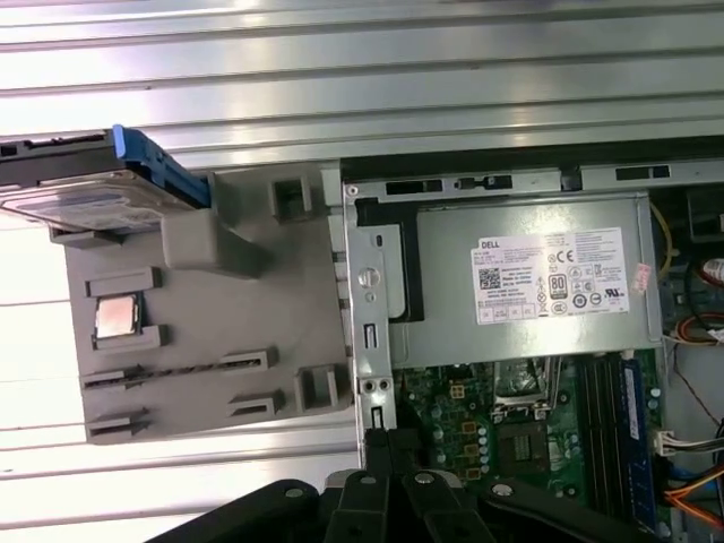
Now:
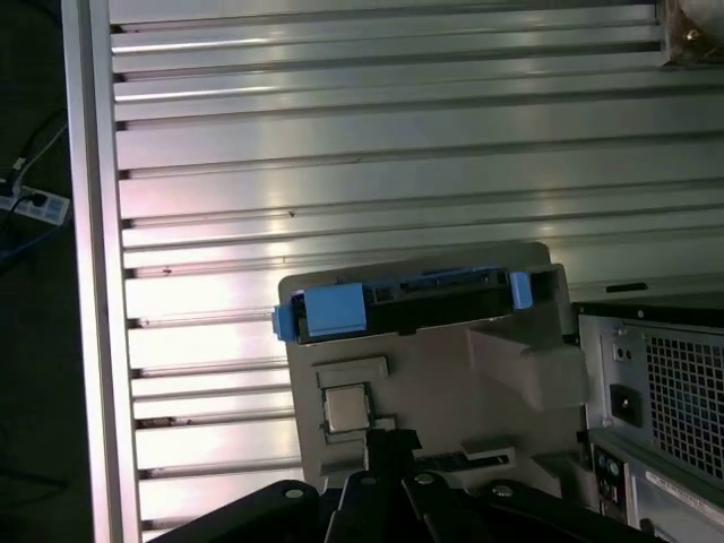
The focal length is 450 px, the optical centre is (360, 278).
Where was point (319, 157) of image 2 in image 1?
[107, 86]
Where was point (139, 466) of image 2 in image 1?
out of view
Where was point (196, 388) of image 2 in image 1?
out of view
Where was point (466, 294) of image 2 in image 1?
[85, 151]
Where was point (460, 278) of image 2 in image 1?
[83, 138]
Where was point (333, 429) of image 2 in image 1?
[100, 335]
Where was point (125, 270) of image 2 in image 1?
out of view
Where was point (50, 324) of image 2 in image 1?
out of view
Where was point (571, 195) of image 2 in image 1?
[346, 119]
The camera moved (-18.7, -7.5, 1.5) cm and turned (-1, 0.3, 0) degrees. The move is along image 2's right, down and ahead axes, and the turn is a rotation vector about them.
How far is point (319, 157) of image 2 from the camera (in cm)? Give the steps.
Match in image 1: (107, 86)
Lens distortion: small
With the camera's turn undone = (107, 86) rotated by (1, -0.3, 0) degrees = (102, 76)
Shift in x = 102 − 319 = -217 px
Pixels from centre = 102 − 360 = -258 px
Depth = (focal length × move right − pixels from centre × move ahead) / shift = (450 × (-18.7) − (-258) × 1.5) / (-217) = (-8415 − (-387)) / (-217) = -8028 / (-217) = 37.0 cm
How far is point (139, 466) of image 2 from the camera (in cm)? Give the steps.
Match in image 1: out of view, so can't triangulate
Depth ≈ 35.3 cm
